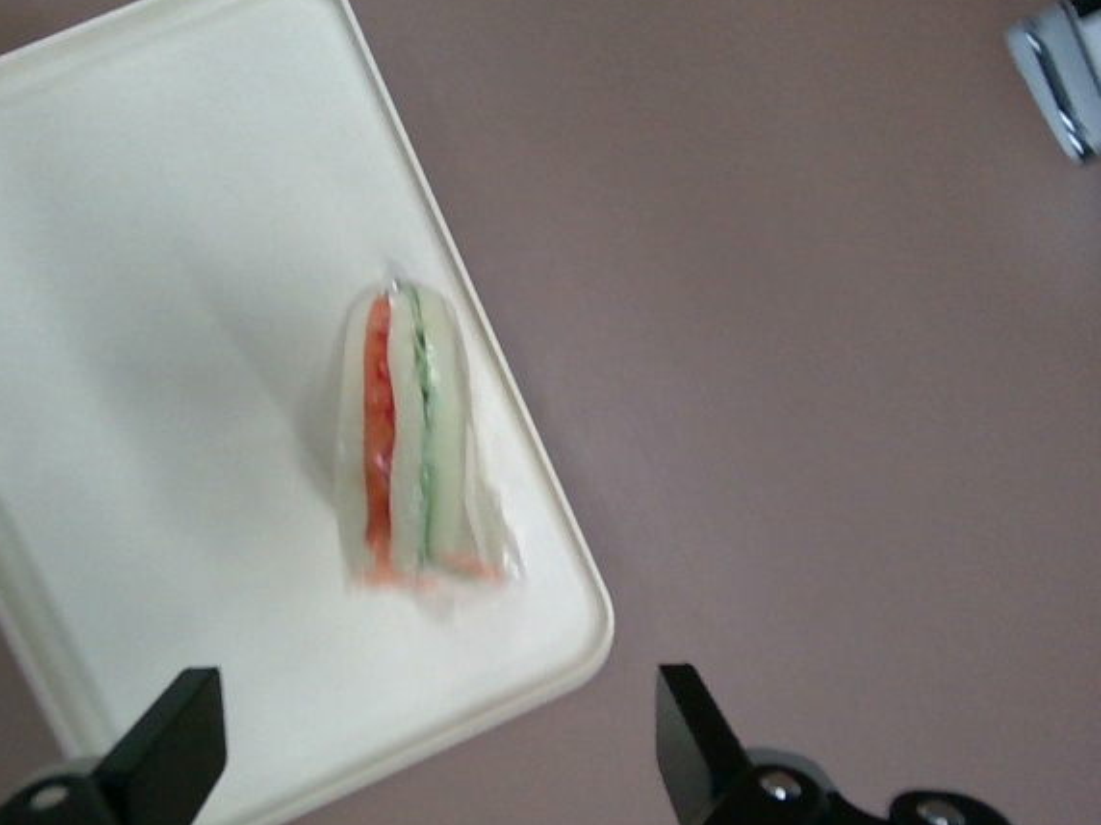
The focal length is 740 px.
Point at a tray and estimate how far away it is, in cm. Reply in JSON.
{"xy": [120, 283], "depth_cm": 35.4}
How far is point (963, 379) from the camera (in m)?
0.392
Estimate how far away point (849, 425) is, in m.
0.388
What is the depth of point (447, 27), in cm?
36.3
